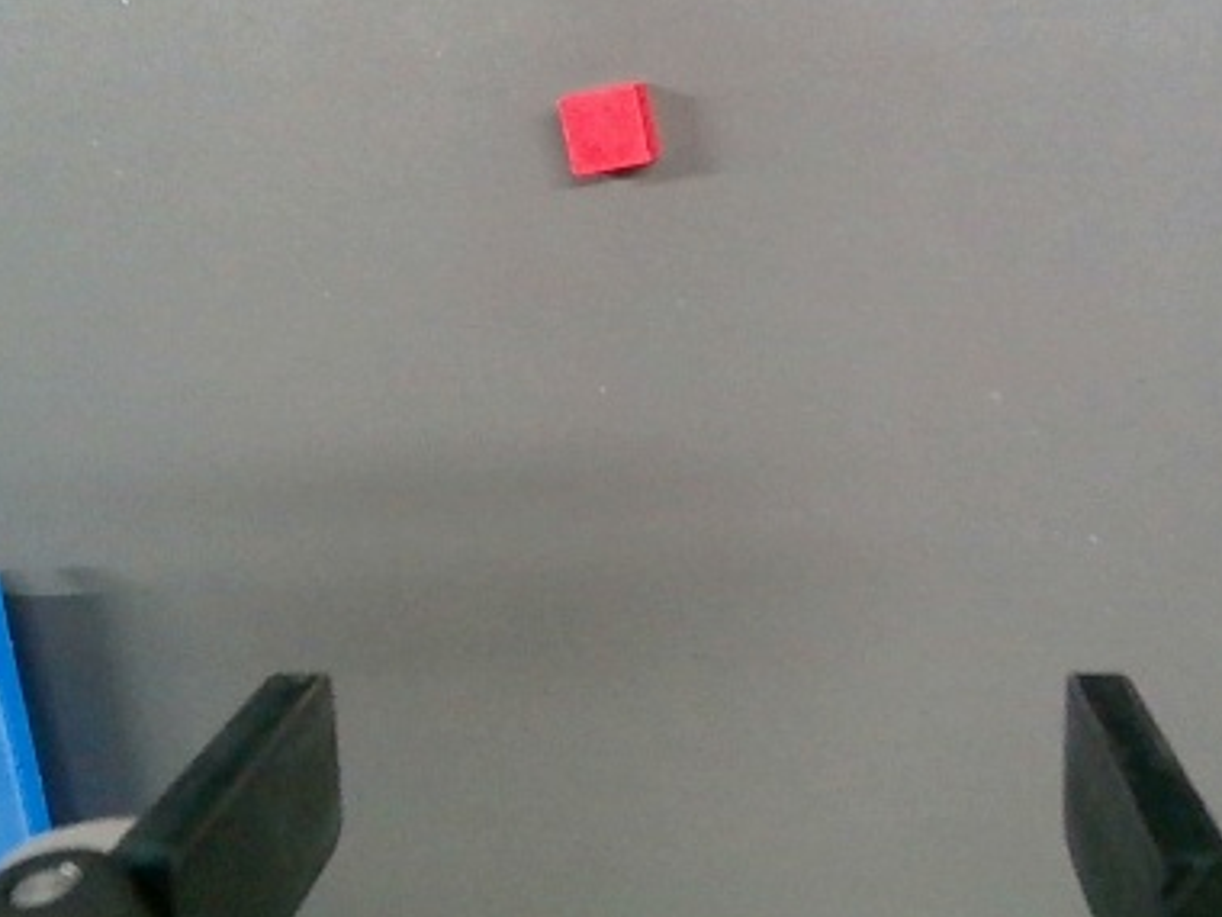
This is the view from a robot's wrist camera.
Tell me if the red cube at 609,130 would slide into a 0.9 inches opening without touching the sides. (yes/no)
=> No
